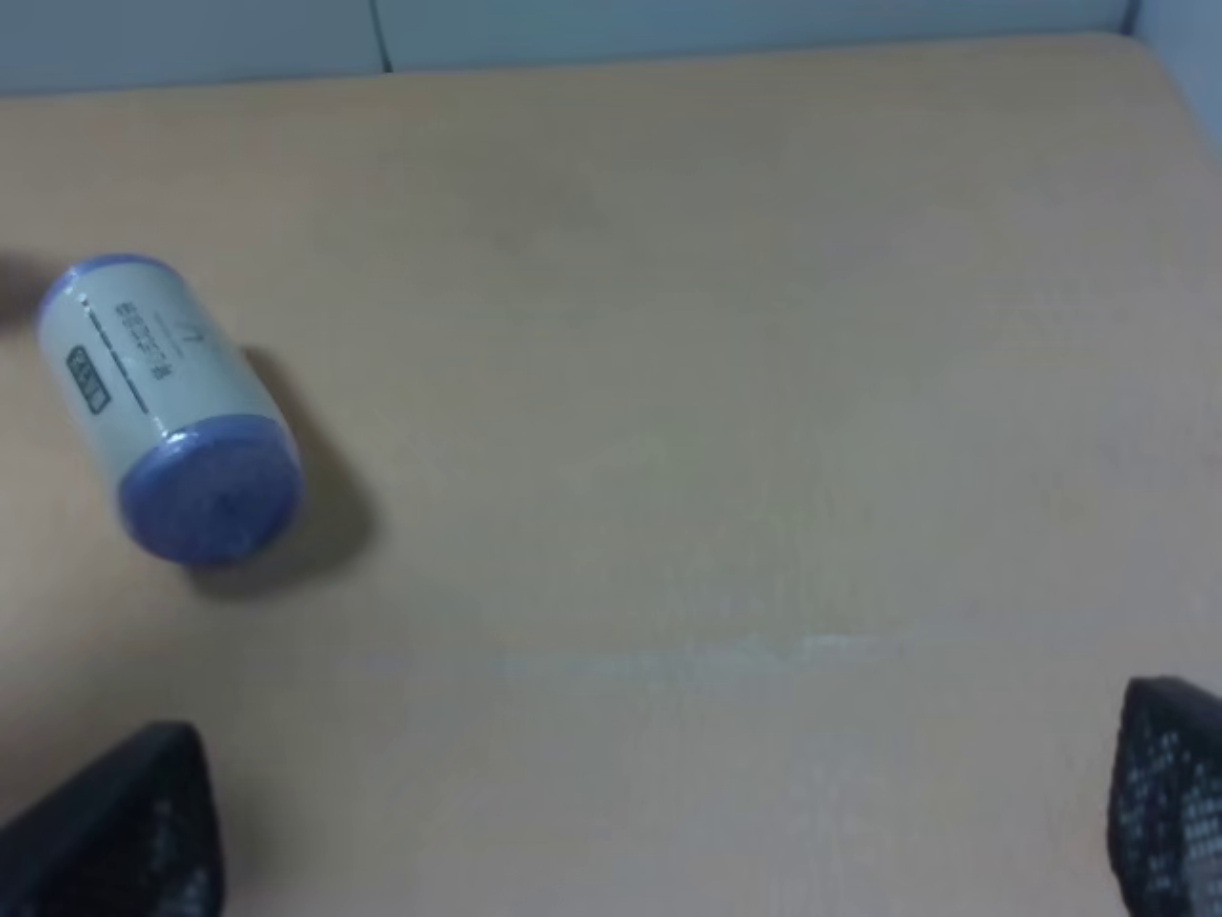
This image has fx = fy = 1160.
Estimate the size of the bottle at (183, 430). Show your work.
True span ≈ 12.6 cm
Opposite edges: (101, 257), (244, 557)
Apparent span = √((244 − 101)² + (557 − 257)²) = 332 px
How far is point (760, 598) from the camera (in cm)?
43.2
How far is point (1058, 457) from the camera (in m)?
0.471
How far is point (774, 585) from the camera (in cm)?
43.5
